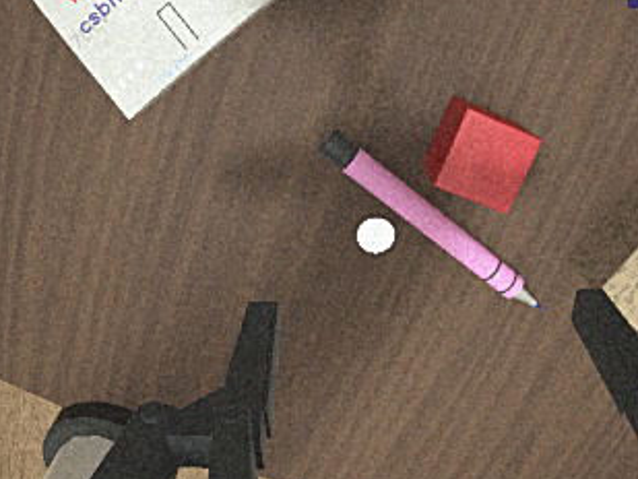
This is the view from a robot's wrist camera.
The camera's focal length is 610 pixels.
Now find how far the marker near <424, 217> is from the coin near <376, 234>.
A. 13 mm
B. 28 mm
B.

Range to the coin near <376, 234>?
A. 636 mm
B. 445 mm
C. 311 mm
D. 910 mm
C.

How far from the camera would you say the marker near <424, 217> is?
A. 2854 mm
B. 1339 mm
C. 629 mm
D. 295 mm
D.

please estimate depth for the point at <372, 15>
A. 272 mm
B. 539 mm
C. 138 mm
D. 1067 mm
A.

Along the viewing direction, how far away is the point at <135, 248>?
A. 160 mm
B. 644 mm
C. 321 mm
C.

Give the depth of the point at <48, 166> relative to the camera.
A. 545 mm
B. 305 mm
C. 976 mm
B.

